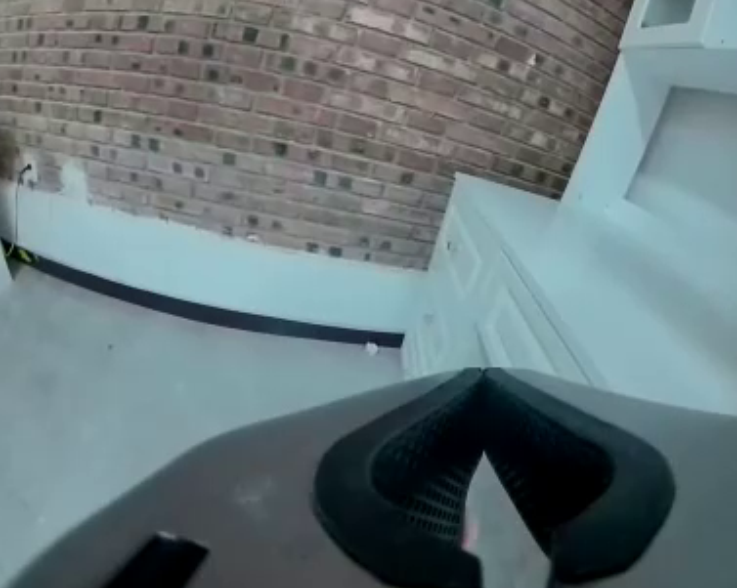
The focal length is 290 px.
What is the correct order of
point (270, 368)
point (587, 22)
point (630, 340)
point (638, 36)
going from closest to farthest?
point (630, 340), point (638, 36), point (587, 22), point (270, 368)

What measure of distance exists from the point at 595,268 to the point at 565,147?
2.067 feet

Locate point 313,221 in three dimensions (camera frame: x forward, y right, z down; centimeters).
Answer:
(94.7, -17.7, -22.0)

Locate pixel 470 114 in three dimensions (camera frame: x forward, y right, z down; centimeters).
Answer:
(70.1, 26.3, -50.9)

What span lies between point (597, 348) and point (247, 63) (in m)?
0.970

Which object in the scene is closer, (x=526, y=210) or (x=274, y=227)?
(x=526, y=210)

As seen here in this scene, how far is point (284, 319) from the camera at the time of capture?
3.749 ft

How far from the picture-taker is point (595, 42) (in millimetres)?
493

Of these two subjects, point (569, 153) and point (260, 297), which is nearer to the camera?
point (569, 153)

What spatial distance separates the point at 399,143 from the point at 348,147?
14.6cm

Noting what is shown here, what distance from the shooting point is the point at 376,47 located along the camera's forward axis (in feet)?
2.029

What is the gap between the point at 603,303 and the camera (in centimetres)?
29.0

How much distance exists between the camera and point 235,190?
2.940ft

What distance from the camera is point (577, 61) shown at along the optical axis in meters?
0.546

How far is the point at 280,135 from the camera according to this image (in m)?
0.787

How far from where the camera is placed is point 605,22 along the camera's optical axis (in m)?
0.445

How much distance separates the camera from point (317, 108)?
0.732 m

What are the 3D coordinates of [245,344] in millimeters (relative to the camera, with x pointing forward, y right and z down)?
(1127, -444, 188)

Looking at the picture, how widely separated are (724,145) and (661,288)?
0.533m

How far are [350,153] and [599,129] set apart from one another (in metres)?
0.727

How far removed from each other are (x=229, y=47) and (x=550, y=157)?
3.322ft

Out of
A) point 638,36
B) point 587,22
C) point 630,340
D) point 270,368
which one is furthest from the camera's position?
point 270,368
